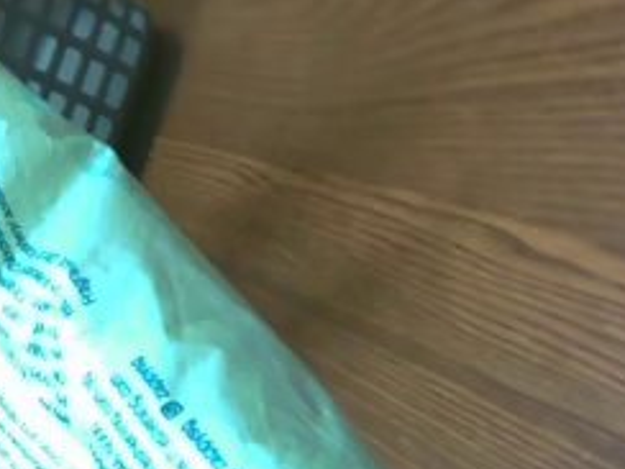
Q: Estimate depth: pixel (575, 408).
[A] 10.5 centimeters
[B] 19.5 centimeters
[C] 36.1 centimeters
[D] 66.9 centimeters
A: [C]
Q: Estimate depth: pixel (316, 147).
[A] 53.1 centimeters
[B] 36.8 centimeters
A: [A]
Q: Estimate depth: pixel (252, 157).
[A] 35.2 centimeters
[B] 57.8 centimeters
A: [B]
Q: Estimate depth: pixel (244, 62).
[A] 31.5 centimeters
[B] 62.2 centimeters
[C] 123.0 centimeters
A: [B]
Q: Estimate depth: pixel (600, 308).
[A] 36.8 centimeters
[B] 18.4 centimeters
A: [A]
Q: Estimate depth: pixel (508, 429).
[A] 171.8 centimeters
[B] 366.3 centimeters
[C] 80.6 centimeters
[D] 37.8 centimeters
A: [D]
